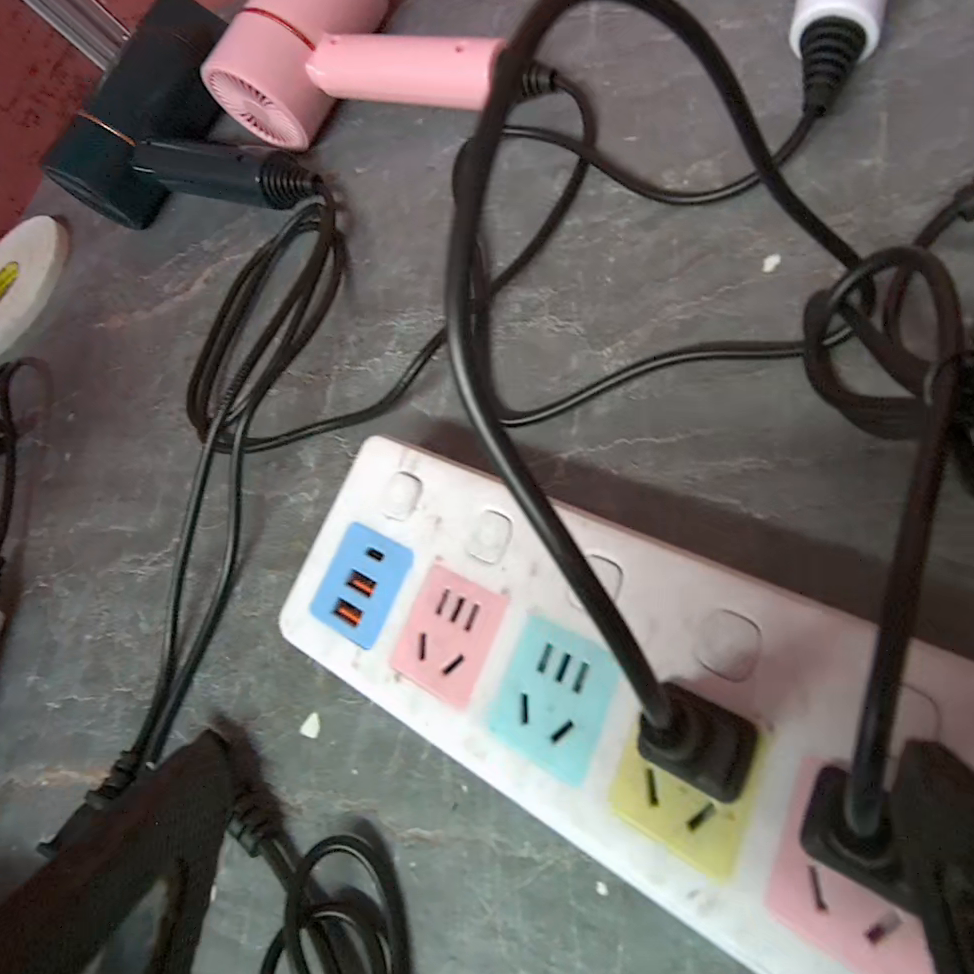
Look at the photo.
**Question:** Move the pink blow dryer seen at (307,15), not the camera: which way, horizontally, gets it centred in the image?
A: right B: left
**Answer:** A

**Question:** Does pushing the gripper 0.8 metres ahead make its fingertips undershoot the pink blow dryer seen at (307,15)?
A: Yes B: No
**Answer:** B

